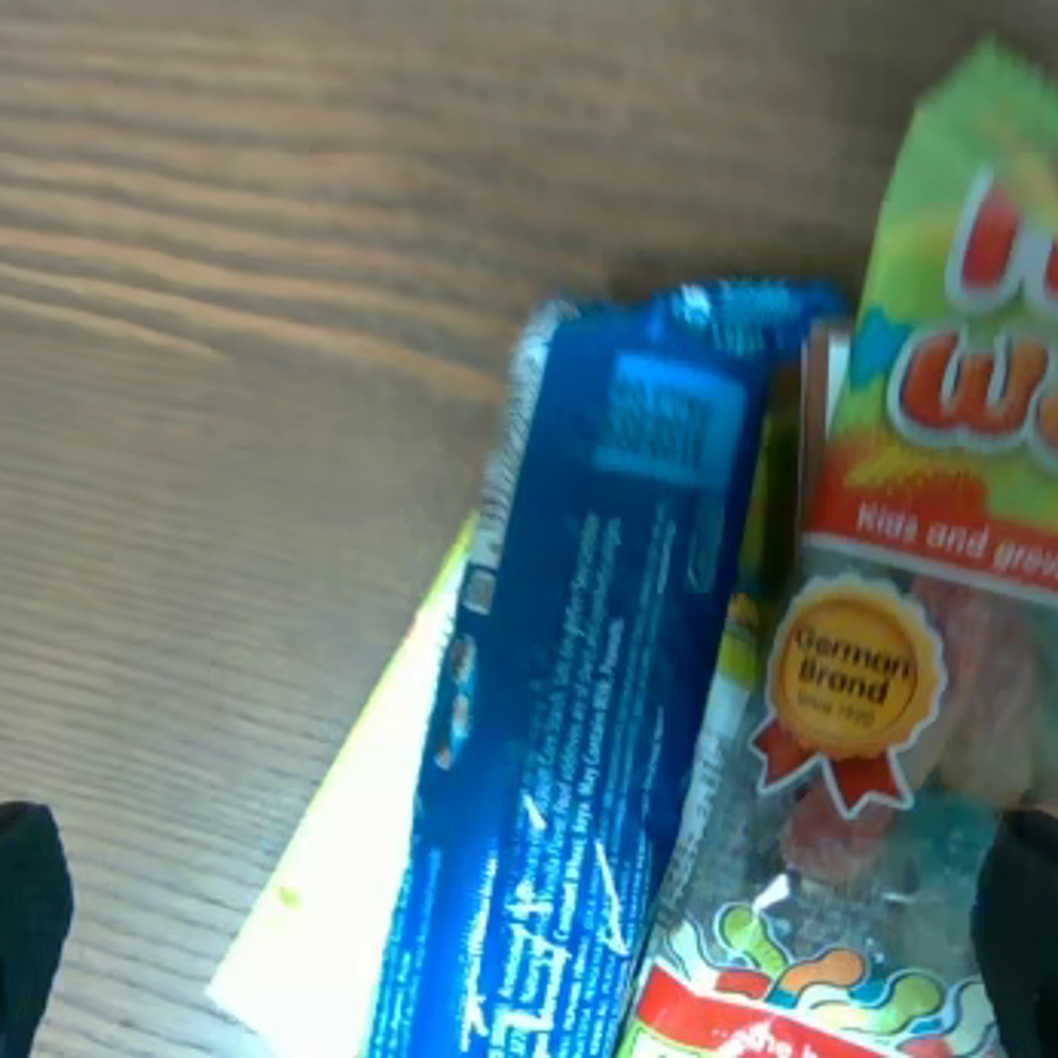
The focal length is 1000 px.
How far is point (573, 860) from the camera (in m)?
0.144
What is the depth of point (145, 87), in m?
0.247
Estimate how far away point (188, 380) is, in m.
0.235
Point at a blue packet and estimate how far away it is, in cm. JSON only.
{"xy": [622, 460], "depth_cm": 14.7}
